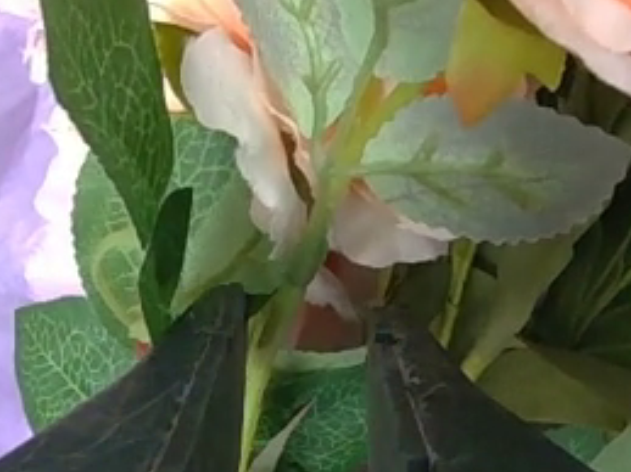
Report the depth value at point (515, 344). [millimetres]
Approx. 163 mm

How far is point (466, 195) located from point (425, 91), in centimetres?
Approx. 1.2 cm

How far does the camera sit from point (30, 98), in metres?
Approx. 0.249 m

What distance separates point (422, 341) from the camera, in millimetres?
Approx. 127 mm

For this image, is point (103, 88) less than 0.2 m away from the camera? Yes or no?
Yes

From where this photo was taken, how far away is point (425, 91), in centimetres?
Approx. 10.9 cm

